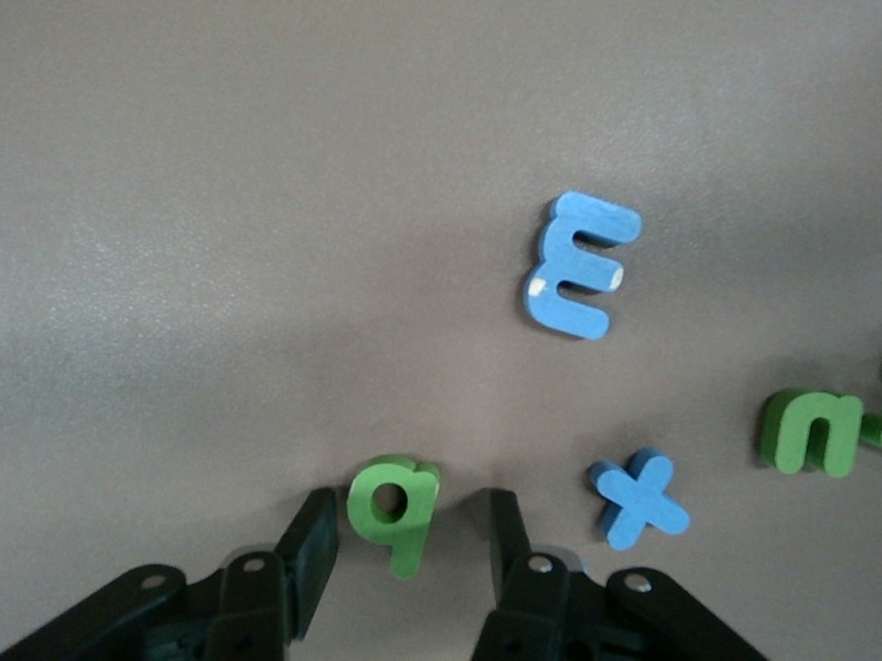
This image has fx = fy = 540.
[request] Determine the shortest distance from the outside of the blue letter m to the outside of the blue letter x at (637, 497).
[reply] 35 mm.
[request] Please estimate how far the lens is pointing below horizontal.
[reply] 84°.
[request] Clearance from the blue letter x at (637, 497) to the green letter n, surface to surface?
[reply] 27 mm.
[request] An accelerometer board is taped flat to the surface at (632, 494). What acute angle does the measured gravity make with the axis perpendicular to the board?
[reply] 1°.
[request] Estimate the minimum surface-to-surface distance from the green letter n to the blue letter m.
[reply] 55 mm.
